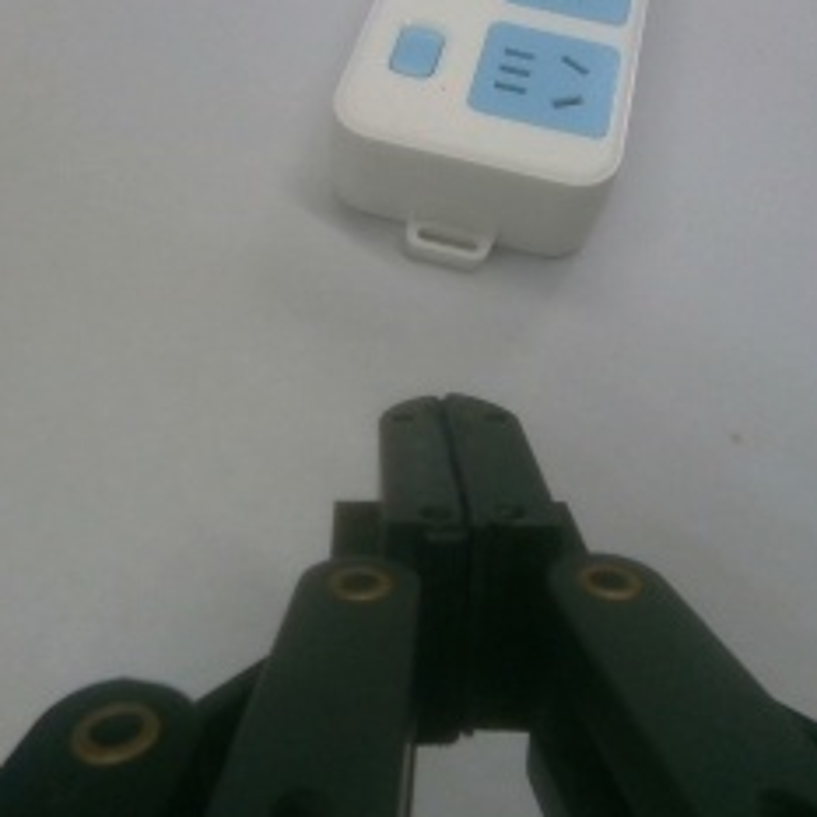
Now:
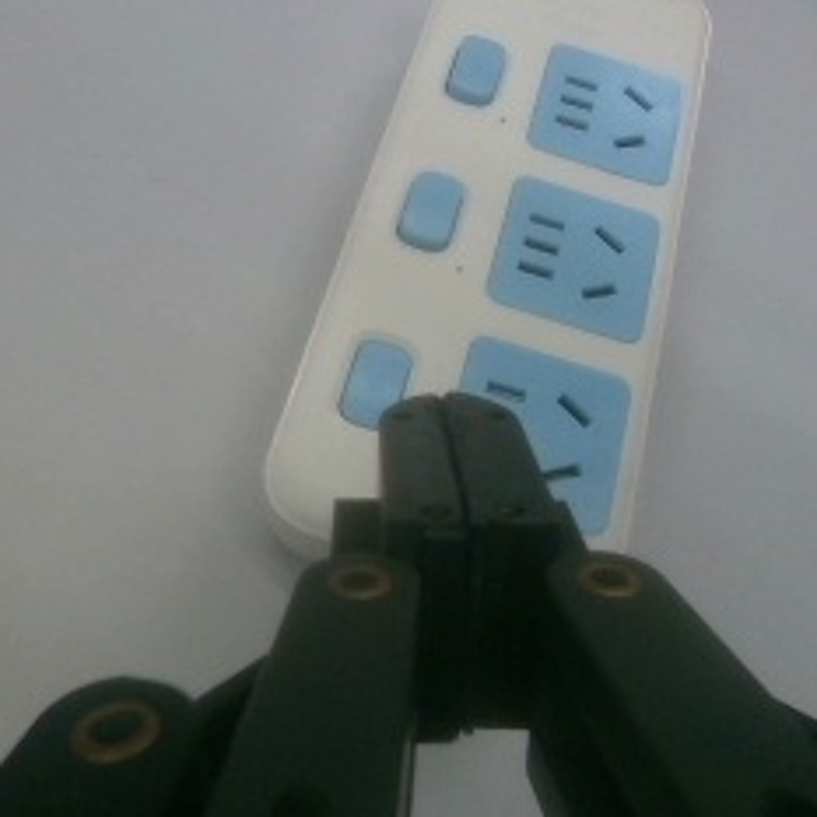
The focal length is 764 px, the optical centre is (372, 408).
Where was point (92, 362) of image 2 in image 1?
[187, 96]
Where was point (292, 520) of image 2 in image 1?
[357, 131]
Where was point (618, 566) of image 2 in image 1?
on the gripper
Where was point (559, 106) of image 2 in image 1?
out of view
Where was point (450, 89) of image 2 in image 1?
out of view
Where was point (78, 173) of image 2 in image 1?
out of view
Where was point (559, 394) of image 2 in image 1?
[563, 55]
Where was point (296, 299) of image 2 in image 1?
[348, 55]
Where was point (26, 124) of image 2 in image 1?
out of view
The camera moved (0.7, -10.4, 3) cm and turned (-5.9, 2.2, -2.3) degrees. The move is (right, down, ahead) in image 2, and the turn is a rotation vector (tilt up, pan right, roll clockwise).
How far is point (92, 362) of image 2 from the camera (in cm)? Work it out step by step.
Match in image 1: (187, 96)
Lens distortion: small
Without the rotation = (187, 96) rotated by (5.9, -2.2, 2.3) degrees = (161, -12)
Disparity in y = -12 − 362 = -374 px
Pixels from centre = -12 − 408 = -420 px
Depth = (focal length × move down − pixels from centre × move ahead) ÷ disparity = (764 × (-10.4) − (-420) × 3) ÷ (-374) = (-7945.6 − (-1260)) ÷ (-374) = -6685.6 ÷ (-374) = 17.9 cm
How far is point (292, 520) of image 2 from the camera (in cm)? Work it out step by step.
Match in image 1: (357, 131)
Lens distortion: small
Without the rotation = (357, 131) rotated by (5.9, -2.2, 2.3) degrees = (340, 37)
Disparity in y = 37 − 520 = -483 px
Pixels from centre = 37 − 408 = -371 px
Depth = (focal length × move down − pixels from centre × move ahead) ÷ disparity = (764 × (-10.4) − (-371) × 3) ÷ (-483) = (-7945.6 − (-1113)) ÷ (-483) = -6832.6 ÷ (-483) = 14.1 cm
